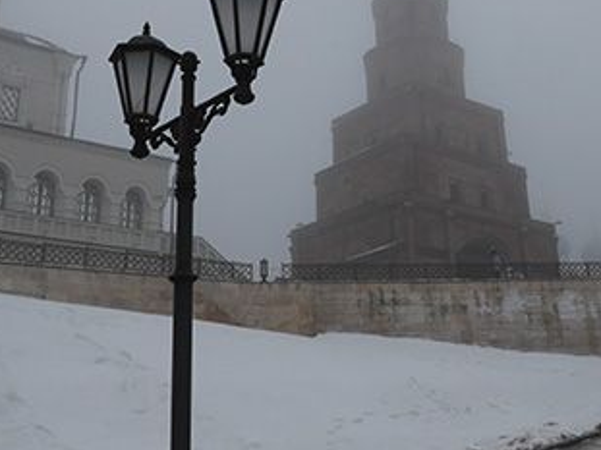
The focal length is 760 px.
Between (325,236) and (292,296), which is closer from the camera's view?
(292,296)

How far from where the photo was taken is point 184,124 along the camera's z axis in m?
5.82

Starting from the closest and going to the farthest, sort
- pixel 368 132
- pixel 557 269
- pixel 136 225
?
pixel 557 269
pixel 136 225
pixel 368 132

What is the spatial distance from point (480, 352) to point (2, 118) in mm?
24991

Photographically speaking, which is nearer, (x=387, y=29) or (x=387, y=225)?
(x=387, y=225)

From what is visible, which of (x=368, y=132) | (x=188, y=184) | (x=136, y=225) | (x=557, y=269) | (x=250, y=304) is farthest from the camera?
(x=368, y=132)

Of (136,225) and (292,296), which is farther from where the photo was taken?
(136,225)

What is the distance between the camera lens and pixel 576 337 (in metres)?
27.0

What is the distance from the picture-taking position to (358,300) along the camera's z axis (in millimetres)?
25782

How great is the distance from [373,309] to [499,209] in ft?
54.5

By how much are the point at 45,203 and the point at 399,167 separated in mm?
16164

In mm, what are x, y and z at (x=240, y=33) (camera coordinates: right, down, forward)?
(-438, -1418, 5598)

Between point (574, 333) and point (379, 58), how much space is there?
23407 mm

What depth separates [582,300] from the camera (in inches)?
1079

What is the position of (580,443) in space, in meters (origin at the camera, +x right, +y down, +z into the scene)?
(6.33, 4.94, 16.89)

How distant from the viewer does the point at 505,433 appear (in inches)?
671

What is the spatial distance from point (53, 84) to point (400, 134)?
57.3 ft

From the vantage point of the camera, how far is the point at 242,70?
18.3ft

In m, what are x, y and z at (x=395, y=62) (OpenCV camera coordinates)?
(5.63, -9.67, 44.10)

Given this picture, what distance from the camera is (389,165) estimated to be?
38.3 meters

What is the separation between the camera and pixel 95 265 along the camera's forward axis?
23.0 meters

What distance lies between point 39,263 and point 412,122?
22844 millimetres

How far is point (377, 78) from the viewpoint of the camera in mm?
45010
